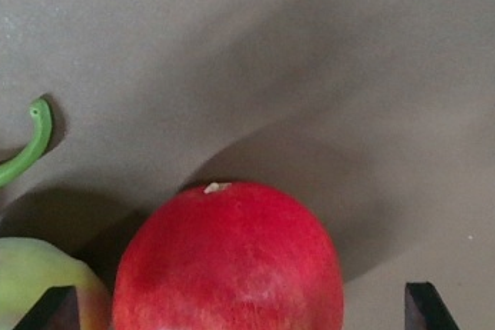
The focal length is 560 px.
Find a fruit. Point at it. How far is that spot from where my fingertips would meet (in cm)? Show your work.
Where the fingertips would meet: pixel (243, 295), depth ≈ 16.4 cm
Fruit: pixel (229, 285), depth ≈ 15.3 cm
Forward = object depth − fingertip depth = 15.3 − 16.4 = -1.1 cm
Right of the fingertips ≈ -0.3 cm
Down from the fingertips ≈ -0.7 cm
Distance = √(forward² + right² + down²) = √((-1.1)² + (-0.3)² + (-0.7)²) = 1.3 cm
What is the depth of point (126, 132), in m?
0.200
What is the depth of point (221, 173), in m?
0.207
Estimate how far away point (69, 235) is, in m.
0.217
